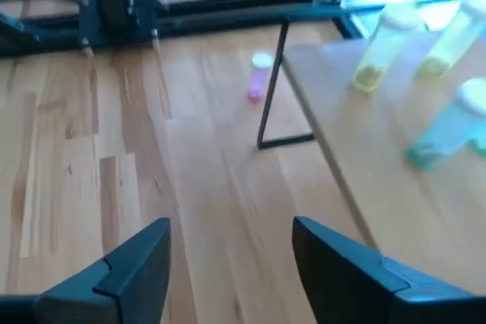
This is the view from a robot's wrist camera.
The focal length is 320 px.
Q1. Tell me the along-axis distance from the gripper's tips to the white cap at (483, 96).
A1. Around 8.4 cm forward.

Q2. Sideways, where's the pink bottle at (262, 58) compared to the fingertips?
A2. From here, 5.9 cm to the right.

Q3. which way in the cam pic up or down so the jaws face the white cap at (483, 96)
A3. Direction: up.

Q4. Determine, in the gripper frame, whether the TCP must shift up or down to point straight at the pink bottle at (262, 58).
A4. In the gripper's own frame, the vertical direction toward the pink bottle at (262, 58) is up.

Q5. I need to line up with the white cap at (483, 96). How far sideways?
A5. For the white cap at (483, 96): 14.4 cm to the right.

